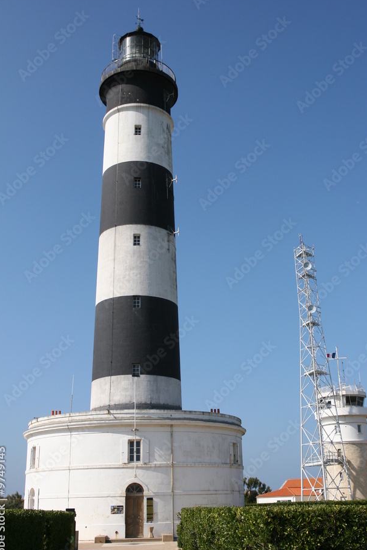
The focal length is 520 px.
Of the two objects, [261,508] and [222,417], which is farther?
[222,417]

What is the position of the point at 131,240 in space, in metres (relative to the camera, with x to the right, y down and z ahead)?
(-2.49, -1.68, 25.09)

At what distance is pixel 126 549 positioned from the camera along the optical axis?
59.1 feet

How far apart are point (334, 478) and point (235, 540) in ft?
108

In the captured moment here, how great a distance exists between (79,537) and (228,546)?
38.6 ft

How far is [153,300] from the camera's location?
2433 centimetres

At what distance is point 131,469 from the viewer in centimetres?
2100

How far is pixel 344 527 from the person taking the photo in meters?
9.72

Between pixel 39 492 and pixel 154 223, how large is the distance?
13214 mm

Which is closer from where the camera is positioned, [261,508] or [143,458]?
[261,508]

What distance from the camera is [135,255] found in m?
24.8

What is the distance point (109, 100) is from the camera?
93.2 ft

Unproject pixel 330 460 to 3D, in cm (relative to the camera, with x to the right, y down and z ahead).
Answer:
(1080, 1364, 3818)

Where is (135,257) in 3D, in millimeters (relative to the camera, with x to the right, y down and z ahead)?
(-2290, -823, 24791)

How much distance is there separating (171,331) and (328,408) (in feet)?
75.5

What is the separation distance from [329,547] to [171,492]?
40.5 feet

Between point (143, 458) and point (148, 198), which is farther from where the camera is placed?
point (148, 198)

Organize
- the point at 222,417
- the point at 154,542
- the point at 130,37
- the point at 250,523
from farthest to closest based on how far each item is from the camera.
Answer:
the point at 130,37 > the point at 222,417 > the point at 154,542 > the point at 250,523

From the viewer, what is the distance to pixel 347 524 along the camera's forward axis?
9.77m

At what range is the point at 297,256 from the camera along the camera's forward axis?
1668 inches

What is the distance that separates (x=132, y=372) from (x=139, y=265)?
5042 millimetres

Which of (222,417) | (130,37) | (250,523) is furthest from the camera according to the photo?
(130,37)

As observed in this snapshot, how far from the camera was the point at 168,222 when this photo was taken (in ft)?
86.6
